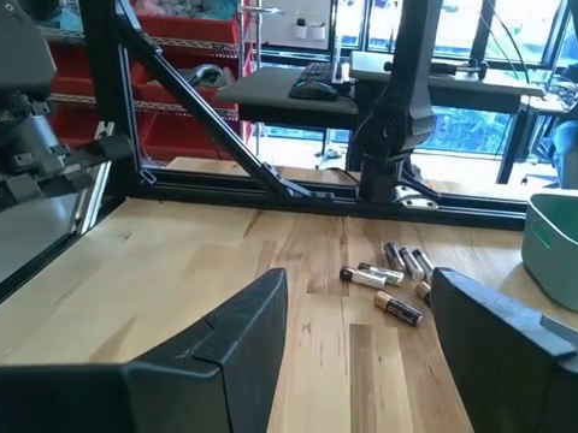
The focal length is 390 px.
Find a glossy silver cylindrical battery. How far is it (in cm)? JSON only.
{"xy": [394, 276], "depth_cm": 41.3}
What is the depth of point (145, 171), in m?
0.56
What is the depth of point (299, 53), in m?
2.59
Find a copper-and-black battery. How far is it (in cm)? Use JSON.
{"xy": [405, 312], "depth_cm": 36.5}
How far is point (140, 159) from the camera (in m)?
0.54
